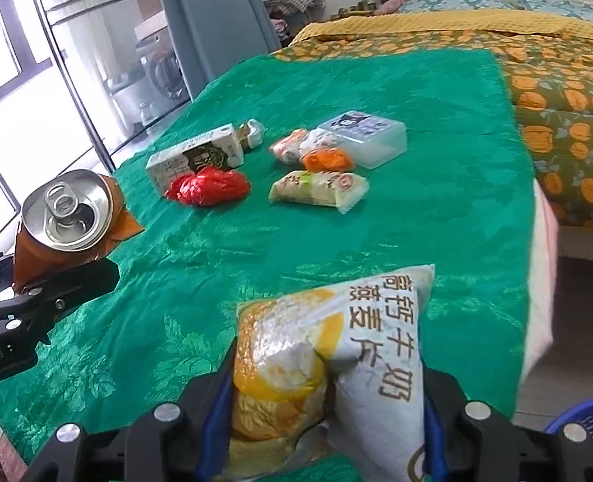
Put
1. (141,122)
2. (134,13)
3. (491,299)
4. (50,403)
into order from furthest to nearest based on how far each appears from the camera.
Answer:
(141,122) → (134,13) → (50,403) → (491,299)

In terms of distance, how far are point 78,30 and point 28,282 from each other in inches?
137.26

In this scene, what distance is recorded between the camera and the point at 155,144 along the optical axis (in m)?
0.636

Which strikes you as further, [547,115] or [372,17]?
[372,17]

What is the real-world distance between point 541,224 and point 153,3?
3063 mm

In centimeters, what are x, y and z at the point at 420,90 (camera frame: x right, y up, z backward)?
(19.2, 24.3, -48.7)

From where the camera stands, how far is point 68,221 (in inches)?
5.49

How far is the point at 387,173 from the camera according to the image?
0.323 m

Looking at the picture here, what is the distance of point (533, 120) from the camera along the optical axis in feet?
1.326

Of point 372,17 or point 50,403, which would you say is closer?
point 50,403

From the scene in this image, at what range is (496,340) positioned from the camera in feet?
0.512

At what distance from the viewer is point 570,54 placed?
55.6cm

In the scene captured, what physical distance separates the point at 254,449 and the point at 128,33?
328.0 centimetres

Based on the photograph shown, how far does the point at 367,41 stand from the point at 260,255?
93.7 centimetres

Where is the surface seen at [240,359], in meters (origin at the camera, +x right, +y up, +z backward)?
(-0.016, -0.033, -0.093)

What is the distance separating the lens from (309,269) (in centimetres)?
24.6

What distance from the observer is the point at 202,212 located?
0.356 metres

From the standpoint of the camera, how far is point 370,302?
0.306 feet

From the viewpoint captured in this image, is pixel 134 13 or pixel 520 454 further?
pixel 134 13

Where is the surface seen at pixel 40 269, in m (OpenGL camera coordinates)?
(-0.121, -0.011, -0.130)

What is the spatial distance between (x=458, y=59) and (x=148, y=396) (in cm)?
71.7

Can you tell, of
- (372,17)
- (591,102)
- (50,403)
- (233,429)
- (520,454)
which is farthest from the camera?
(372,17)

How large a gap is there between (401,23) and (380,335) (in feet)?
4.060
